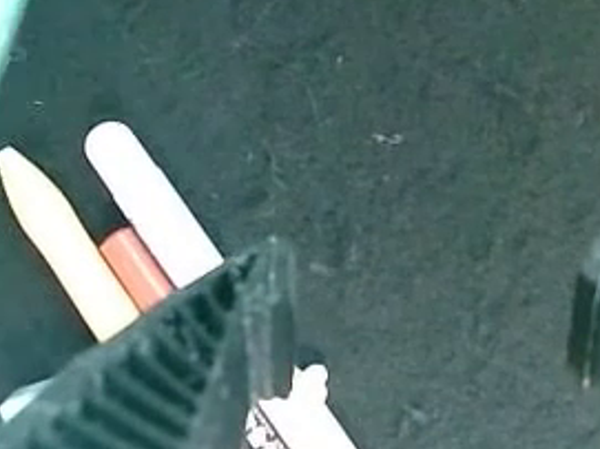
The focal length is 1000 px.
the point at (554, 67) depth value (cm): 26
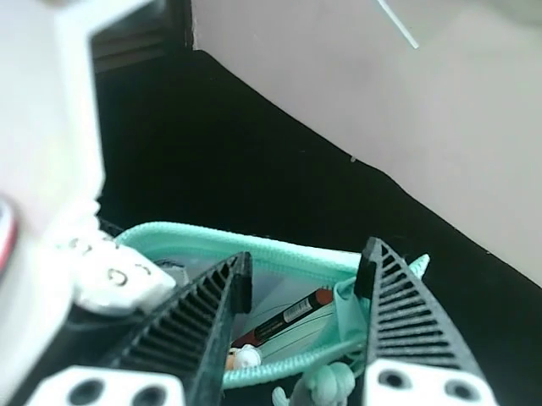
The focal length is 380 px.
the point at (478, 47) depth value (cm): 31
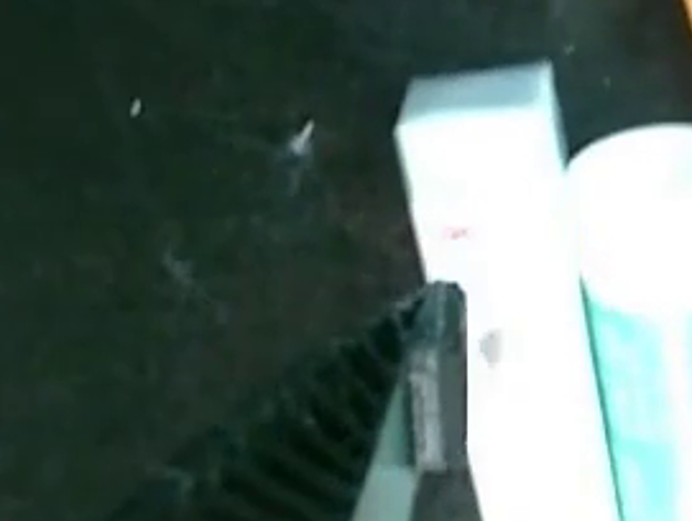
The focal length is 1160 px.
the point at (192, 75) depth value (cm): 15
